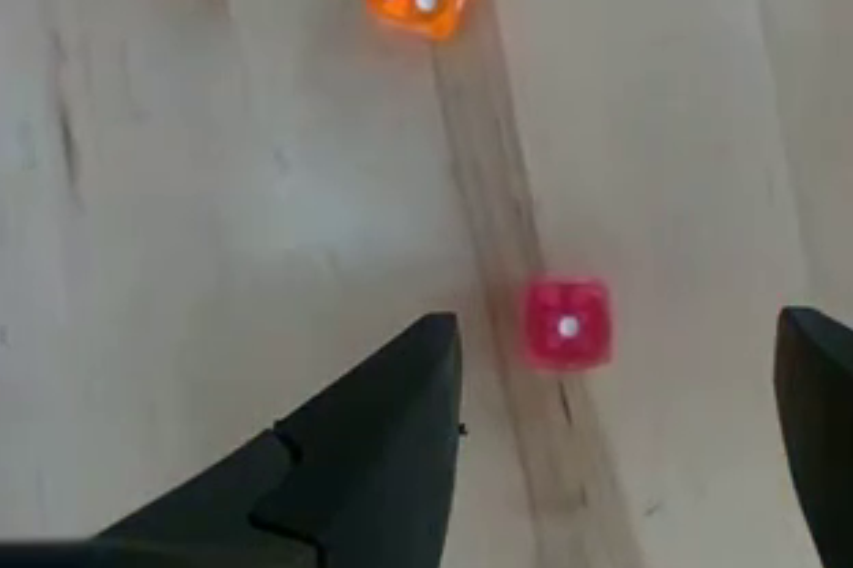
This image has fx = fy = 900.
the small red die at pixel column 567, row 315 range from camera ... 5.5 inches
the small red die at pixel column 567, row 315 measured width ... 0.5 inches
